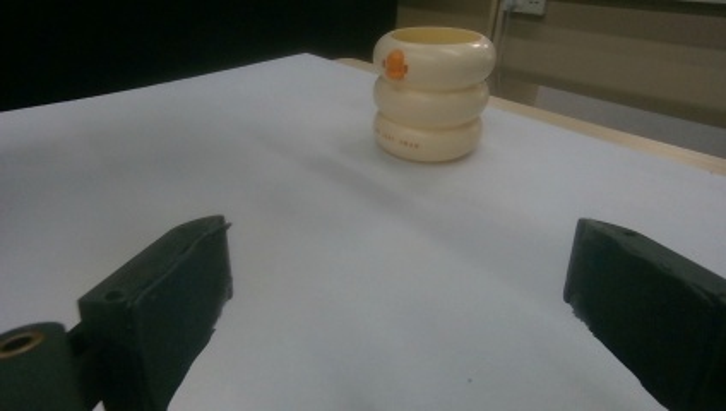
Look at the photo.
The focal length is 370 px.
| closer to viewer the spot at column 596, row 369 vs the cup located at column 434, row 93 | The spot at column 596, row 369. |
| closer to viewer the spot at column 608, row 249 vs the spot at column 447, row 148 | The spot at column 608, row 249. |
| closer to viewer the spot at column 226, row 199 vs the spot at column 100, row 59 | The spot at column 226, row 199. |
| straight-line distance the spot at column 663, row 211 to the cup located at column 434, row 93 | 19.1 centimeters. |
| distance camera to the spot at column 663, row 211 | 27.2 centimeters. |
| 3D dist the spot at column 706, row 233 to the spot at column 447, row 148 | 18.7 centimeters. |
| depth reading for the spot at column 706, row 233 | 24.9 centimeters. |
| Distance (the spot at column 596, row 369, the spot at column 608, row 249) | 12.6 centimeters. |
